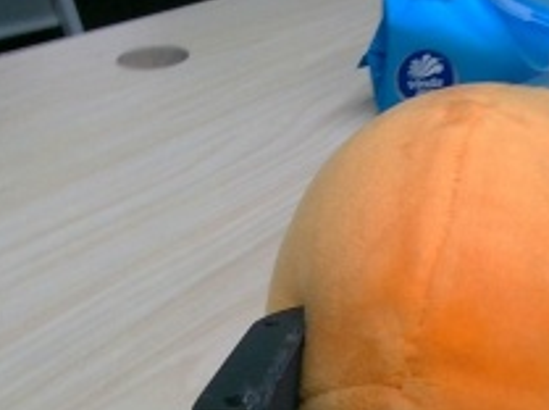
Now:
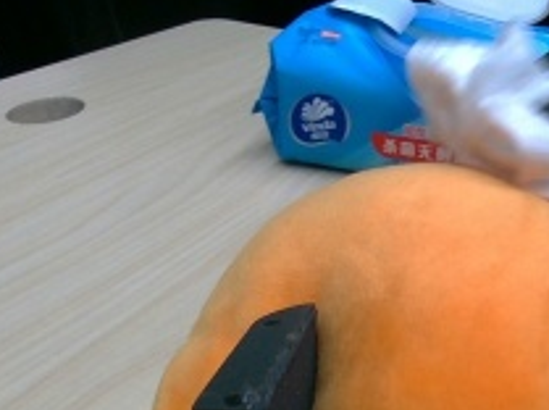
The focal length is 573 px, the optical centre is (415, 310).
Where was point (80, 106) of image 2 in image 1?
[184, 55]
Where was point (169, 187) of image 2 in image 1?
[274, 137]
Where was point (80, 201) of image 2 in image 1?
[191, 144]
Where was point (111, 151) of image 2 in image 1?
[217, 99]
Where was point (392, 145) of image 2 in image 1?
hidden
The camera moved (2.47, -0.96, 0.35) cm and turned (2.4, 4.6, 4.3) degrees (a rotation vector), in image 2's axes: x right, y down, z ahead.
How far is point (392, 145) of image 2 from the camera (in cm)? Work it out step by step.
Match in image 1: hidden, so can't triangulate
Depth by eye: about 30.6 cm
